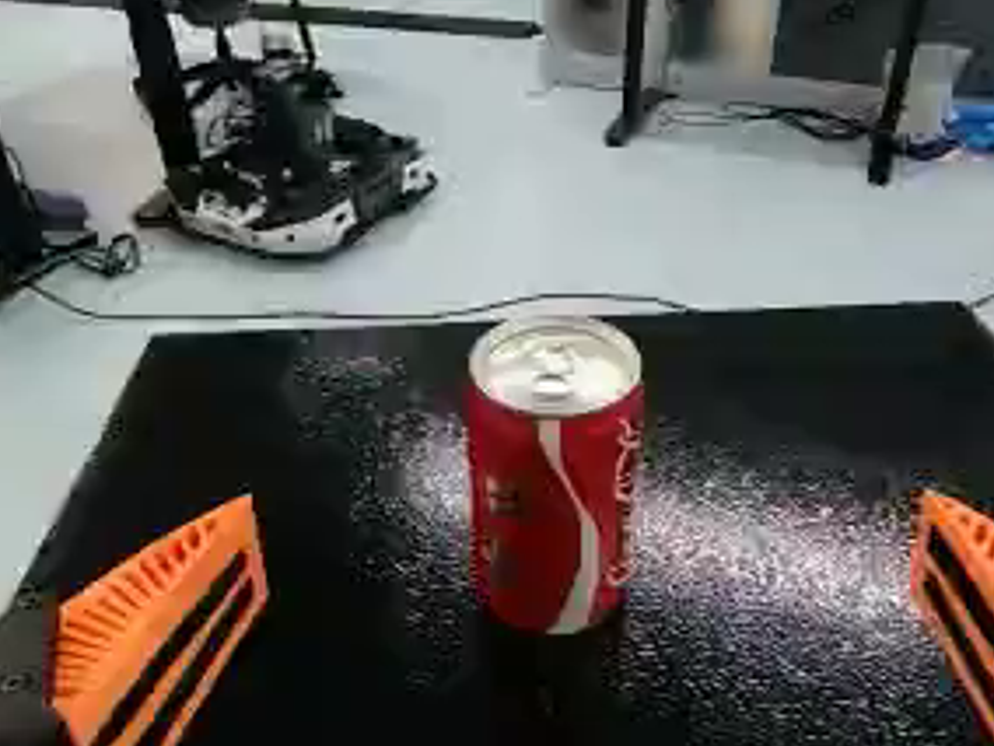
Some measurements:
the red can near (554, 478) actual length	0.113 metres
